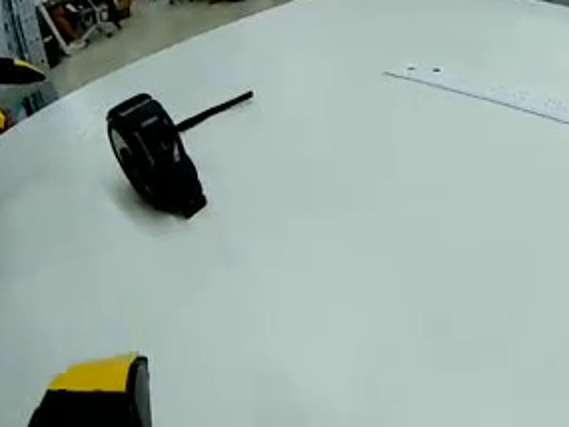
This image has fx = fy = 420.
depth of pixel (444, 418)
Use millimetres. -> ~184 millimetres.
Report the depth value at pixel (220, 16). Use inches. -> ~140.7 inches.
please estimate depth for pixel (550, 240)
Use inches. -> ~9.9 inches.
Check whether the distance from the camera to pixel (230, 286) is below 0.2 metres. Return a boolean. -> False
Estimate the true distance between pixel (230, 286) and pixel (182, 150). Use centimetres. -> ~12.8 centimetres.
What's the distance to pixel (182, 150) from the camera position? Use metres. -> ~0.345 metres.
